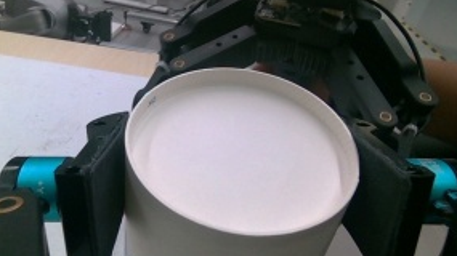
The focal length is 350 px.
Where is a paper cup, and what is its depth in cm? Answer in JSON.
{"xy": [244, 160], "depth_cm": 8.5}
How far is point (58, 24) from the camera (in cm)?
177.2
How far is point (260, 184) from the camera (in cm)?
8.1
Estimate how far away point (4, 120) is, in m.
0.345
